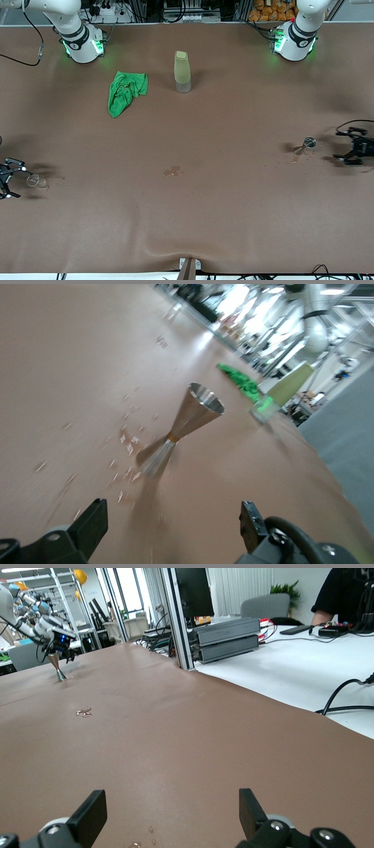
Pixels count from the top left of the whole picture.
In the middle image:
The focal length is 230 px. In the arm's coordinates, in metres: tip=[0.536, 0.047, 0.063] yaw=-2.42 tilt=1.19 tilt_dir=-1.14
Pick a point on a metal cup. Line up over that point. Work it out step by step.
Metal cup: pixel (185, 424)
Going straight down, the gripper lands at: (131, 555)
Error right in the picture ≈ -0.006 m, ignoring height (the point only appears right of the landing spot because of the viewpoint)
Error up in the picture ≈ 0.083 m
Picture right, in the arm's axes = (cos(yaw), sin(yaw)) = (cos(-2.42), sin(-2.42)) = (-0.751, -0.661)
Picture up, in the arm's axes = (-sin(yaw), cos(yaw)) = (0.661, -0.751)
Move = error right * picture right + error up * picture up = -0.006 * (-0.751, -0.661) + 0.083 * (0.661, -0.751) = (0.059, -0.058) m
Target = tip + move = (0.536, 0.047) + (0.059, -0.058) = (0.595, -0.011) m
Length of the move = sqrt(0.059^2 + (-0.058)^2) = 0.083 m
Lined up to begin with (within 0.02 m)? 0.083 >= 0.02, so no
